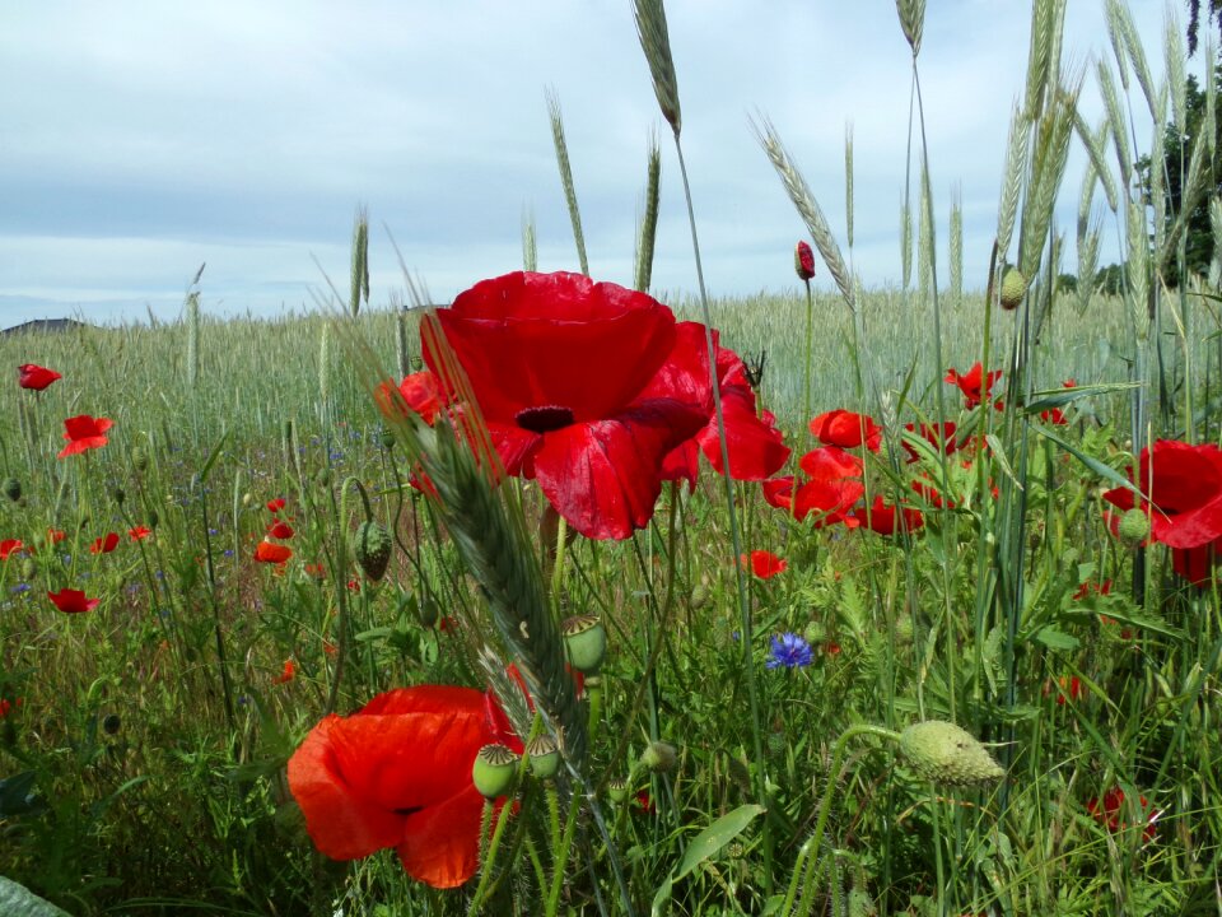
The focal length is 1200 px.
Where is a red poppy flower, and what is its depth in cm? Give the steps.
Pixel: (572, 390)
Edge pixels: (495, 278), (651, 517)
Size in the image = √((651 − 495)² + (517 − 278)²) = 285 px
Real size ≈ 6.8 cm
Depth = focal length × real size ÷ size in the image = 1200 × 6.8 ÷ 285 = 28.6 cm
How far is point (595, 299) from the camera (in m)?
0.304
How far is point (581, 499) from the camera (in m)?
0.262
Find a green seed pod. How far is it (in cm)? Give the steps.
Pixel: (948, 754)
Edge pixels: (900, 735), (1002, 776)
Size in the image = √((1002 − 900)² + (776 − 735)²) = 110 px
Real size ≈ 2.2 cm
Depth = focal length × real size ÷ size in the image = 1200 × 2.2 ÷ 110 = 24.0 cm
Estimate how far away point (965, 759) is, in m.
0.236
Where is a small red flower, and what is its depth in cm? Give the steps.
Pixel: (401, 780)
Edge pixels: (307, 823), (508, 731)
Size in the image = √((508 − 307)² + (823 − 731)²) = 221 px
Real size ≈ 5.1 cm
Depth = focal length × real size ÷ size in the image = 1200 × 5.1 ÷ 221 = 27.7 cm
